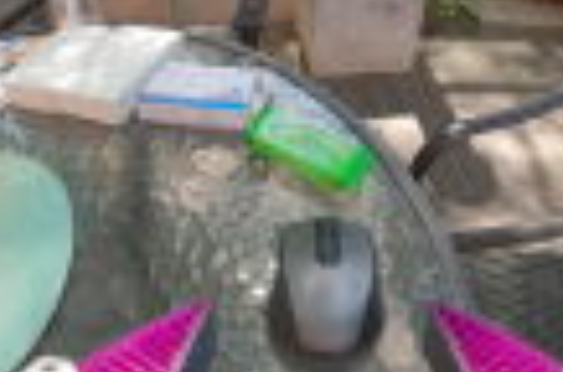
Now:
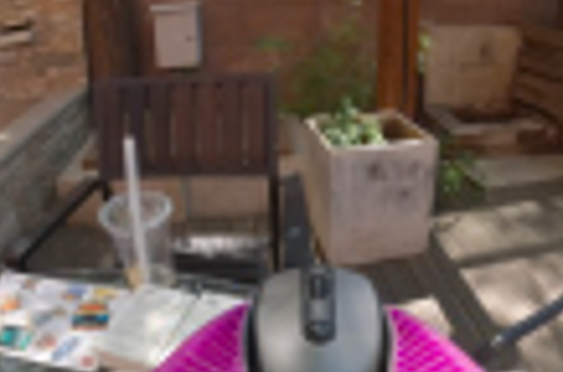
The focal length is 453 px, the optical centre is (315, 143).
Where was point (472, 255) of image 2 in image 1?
[460, 83]
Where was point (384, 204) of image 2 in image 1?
[370, 14]
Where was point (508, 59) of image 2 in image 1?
out of view
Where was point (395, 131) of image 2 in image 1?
out of view
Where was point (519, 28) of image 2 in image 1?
out of view
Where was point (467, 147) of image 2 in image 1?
out of view
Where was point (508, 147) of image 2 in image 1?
out of view
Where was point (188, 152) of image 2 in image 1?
out of view
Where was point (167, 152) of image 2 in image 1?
out of view
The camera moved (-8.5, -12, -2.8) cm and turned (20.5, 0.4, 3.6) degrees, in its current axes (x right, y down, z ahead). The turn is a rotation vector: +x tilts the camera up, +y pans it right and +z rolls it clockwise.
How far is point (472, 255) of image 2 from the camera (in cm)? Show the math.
Match in image 1: (460, 83)
Lens distortion: too large to triangulate
Estimated depth ~ 183.1 cm
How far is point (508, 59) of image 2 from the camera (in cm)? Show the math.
Match in image 1: out of view, so can't triangulate
Estimated depth ~ 340.0 cm
